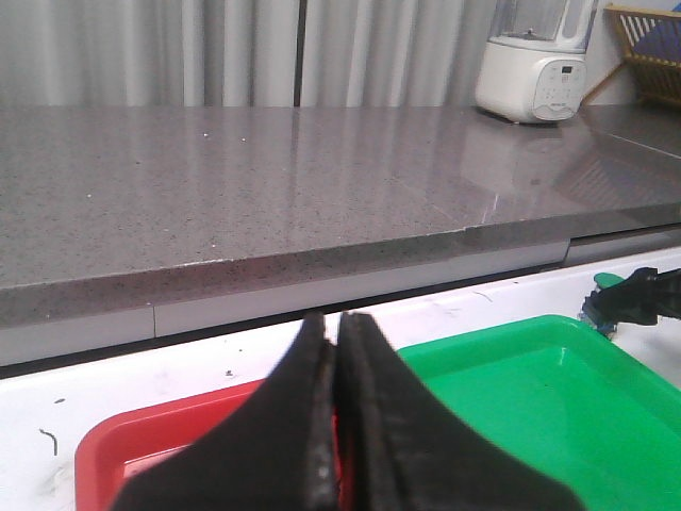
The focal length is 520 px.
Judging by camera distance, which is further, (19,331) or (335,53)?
(335,53)

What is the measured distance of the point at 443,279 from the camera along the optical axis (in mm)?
687

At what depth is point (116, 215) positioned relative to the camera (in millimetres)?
596

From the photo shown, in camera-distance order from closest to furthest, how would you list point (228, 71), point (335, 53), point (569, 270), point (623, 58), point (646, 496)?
1. point (646, 496)
2. point (569, 270)
3. point (228, 71)
4. point (335, 53)
5. point (623, 58)

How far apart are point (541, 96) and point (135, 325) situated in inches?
39.46

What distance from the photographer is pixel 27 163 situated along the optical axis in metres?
0.716

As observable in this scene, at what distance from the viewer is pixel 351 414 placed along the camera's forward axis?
0.299 ft

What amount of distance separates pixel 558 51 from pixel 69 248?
1.071 metres

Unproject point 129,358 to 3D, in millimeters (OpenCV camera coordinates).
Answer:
(-212, 126, 526)

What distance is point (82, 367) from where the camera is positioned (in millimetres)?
507

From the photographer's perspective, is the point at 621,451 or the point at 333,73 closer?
the point at 621,451

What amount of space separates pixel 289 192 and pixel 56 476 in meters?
0.419

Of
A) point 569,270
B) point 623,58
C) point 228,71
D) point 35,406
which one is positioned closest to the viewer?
point 35,406

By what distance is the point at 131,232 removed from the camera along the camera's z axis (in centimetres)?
56.2

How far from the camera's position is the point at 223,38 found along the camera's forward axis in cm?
108.9

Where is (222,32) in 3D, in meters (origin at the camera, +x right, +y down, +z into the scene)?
(-0.245, -0.412, 1.085)

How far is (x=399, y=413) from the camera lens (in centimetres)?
7.7

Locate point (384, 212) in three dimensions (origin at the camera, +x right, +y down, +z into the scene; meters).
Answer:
(0.056, -0.025, 0.676)

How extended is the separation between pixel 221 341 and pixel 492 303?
33.9 cm

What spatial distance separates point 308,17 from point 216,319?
81.1 centimetres

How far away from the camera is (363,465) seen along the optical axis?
7.4cm

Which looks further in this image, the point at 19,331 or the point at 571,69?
the point at 571,69

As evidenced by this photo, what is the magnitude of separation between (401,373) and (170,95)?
3.677 feet
